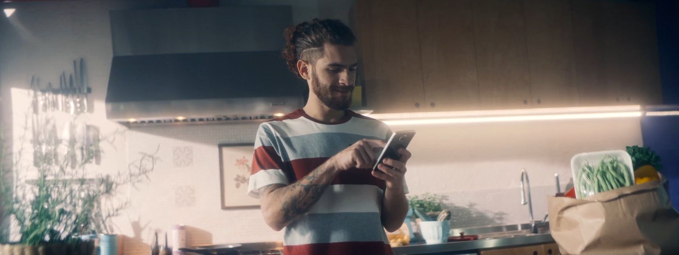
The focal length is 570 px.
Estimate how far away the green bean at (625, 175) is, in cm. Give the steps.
Edge pixels: (622, 162), (629, 186)
Real span ≈ 6.7 cm
Span in the image = sqrt((629 - 622)^2 + (186 - 162)^2) = 25 px
Distance from the camera = focal length * real span / span in the image = 570 * 6.7 / 25 = 152.8 cm
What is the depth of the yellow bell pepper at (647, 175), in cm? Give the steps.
Edge pixels: (634, 174), (659, 174)
Real span ≈ 7.4 cm
Span in the image = 659 - 634 = 25 px
Distance from the camera = focal length * real span / span in the image = 570 * 7.4 / 25 = 168.7 cm
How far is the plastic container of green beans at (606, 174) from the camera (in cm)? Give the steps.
Edge pixels: (572, 178), (633, 169)
Real span ≈ 17.0 cm
Span in the image = sqrt((633 - 572)^2 + (178 - 169)^2) = 62 px
Distance from the camera = focal length * real span / span in the image = 570 * 17.0 / 62 = 156.3 cm
